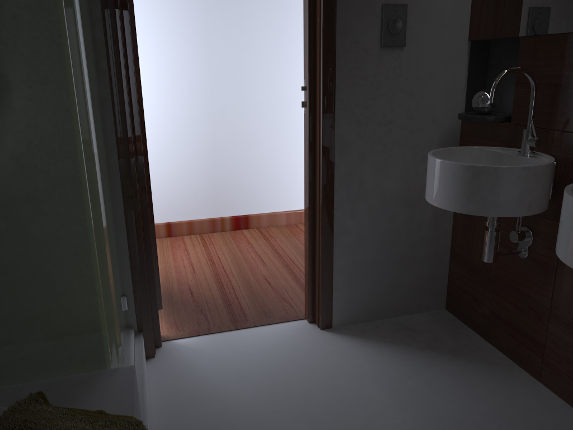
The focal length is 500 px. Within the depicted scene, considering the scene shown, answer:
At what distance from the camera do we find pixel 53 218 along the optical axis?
1.14 metres

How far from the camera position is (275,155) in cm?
367

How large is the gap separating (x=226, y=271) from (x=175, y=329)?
0.70m

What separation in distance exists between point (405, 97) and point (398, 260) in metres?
0.74

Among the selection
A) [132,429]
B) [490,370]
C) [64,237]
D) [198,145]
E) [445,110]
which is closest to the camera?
[132,429]

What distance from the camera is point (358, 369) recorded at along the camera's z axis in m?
2.01

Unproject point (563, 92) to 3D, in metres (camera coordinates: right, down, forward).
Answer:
(0.93, -0.41, 1.67)

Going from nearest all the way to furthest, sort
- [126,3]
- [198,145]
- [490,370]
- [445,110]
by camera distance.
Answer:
[126,3]
[490,370]
[445,110]
[198,145]

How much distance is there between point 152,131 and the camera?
338cm

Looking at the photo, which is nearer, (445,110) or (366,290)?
(445,110)

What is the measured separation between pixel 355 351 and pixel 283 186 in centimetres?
184

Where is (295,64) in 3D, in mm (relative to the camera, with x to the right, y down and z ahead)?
(62, -1073, 3531)

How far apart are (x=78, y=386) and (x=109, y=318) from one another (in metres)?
0.17

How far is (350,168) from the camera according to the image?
2131mm

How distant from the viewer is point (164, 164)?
3465 mm

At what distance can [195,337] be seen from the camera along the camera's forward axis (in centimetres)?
226

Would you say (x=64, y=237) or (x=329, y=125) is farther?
(x=329, y=125)

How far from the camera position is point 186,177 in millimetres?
3532

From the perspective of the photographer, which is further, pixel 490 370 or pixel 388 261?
pixel 388 261

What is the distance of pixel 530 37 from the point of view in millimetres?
1791

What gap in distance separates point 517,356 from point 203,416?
1266mm

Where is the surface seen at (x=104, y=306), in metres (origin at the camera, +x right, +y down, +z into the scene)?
(-0.45, 0.23, 1.23)

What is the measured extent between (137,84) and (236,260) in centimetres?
146
